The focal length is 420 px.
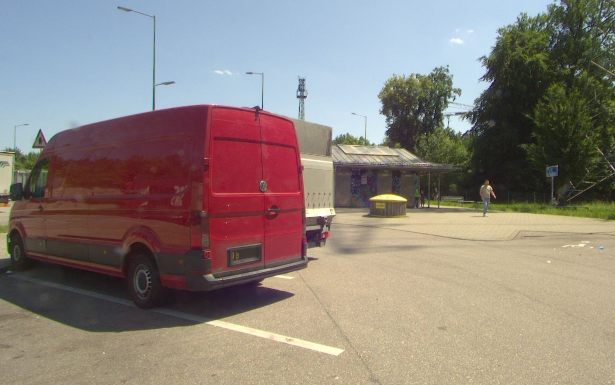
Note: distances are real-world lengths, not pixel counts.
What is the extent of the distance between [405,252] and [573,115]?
27.9 m

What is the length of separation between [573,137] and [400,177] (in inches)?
509

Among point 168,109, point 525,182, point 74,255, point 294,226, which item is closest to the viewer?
point 168,109

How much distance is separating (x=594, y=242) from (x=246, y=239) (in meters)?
11.2

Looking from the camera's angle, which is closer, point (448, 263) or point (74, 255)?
point (74, 255)

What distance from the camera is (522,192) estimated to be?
47.9 m

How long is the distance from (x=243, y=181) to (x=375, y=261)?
14.9 ft

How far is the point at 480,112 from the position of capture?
169 feet

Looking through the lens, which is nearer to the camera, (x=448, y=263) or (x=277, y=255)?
(x=277, y=255)

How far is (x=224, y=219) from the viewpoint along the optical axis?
514cm

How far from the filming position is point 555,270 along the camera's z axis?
7694 millimetres

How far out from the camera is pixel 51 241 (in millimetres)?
7398

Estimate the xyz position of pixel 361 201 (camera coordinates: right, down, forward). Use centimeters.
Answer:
(379, 59, 2937)

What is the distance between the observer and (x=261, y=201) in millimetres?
5526

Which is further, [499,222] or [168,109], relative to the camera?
[499,222]

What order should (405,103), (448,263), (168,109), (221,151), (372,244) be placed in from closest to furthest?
(221,151) → (168,109) → (448,263) → (372,244) → (405,103)

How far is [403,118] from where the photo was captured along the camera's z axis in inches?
2509

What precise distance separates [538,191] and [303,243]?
4945cm

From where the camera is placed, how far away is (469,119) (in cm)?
5183

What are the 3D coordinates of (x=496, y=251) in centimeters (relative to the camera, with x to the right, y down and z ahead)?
(471, 141, 1028)

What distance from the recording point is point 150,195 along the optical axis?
5.52m

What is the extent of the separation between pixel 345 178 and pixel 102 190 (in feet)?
76.9

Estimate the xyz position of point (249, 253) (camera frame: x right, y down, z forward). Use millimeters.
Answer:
(-723, 739, 5417)
